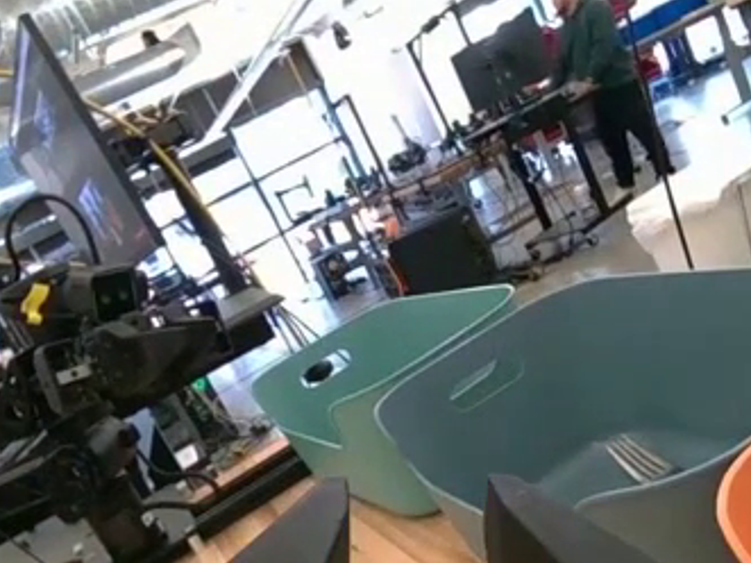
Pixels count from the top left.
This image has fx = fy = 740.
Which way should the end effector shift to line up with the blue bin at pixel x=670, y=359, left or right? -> Right
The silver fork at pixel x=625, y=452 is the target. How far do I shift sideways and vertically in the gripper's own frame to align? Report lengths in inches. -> 6.8 inches to the right / 6.6 inches down
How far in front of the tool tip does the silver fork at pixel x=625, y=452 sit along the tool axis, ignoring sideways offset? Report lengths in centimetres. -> Approximately 35.5 centimetres
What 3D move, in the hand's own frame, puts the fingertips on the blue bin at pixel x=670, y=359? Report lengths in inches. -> 7.3 inches to the right / 3.8 inches down / 13.3 inches forward
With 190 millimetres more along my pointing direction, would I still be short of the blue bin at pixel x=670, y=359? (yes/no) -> Yes
